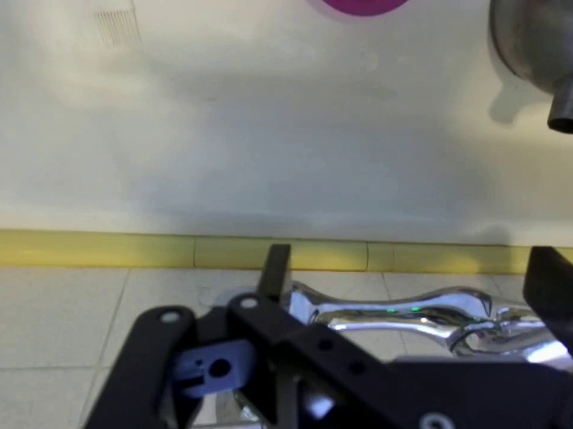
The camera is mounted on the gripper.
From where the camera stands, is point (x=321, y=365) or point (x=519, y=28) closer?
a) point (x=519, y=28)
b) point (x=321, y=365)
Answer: b
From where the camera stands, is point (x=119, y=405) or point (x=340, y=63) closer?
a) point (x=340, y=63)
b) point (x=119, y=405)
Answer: b
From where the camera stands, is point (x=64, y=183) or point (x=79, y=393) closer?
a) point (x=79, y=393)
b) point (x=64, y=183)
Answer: a
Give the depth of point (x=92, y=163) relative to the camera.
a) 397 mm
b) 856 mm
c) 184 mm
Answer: a
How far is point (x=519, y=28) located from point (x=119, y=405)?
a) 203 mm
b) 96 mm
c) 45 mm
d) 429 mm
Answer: d
